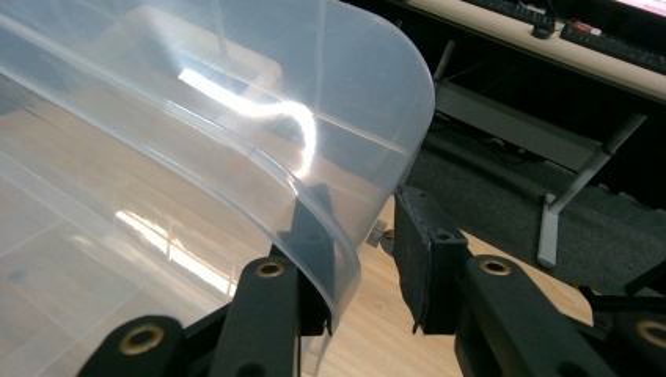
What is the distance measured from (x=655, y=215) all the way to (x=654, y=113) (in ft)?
4.470

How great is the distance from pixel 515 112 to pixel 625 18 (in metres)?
0.474

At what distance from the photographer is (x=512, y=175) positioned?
1.834m

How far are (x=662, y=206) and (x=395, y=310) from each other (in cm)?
216.2

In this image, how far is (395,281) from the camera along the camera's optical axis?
1.312ft

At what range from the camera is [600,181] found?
1.858 metres

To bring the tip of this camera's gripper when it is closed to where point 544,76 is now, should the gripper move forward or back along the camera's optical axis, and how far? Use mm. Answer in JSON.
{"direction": "forward", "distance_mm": 815}

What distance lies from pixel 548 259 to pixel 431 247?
1583mm

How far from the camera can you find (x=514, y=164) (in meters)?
1.917

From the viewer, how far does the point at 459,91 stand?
1.595 metres

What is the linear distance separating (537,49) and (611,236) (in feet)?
3.881

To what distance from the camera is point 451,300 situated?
0.074m

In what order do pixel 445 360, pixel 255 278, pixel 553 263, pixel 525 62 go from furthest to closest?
1. pixel 553 263
2. pixel 525 62
3. pixel 445 360
4. pixel 255 278

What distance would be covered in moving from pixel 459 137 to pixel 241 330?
212.4 cm

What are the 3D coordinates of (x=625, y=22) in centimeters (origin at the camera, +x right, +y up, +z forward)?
(101.6, 57.4, 117.7)

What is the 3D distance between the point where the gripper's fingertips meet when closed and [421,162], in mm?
1697

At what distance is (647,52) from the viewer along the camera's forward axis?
1088mm

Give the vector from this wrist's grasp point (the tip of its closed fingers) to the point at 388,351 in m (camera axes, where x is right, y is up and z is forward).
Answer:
(0.047, -0.155, 0.226)

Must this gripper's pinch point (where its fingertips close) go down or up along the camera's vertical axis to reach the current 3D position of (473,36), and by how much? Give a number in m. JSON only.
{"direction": "up", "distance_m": 0.441}

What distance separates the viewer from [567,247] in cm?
150.2

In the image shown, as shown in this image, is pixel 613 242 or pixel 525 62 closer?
pixel 525 62

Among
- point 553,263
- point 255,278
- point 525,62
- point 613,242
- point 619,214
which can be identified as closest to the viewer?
point 255,278

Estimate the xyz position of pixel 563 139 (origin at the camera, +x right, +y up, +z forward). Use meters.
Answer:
(1.011, 0.216, 1.486)

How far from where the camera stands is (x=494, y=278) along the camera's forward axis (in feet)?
0.209

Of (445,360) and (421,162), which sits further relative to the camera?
(421,162)

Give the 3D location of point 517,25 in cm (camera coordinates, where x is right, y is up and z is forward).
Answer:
(60.3, 52.9, 110.3)

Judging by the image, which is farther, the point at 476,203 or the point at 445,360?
the point at 476,203
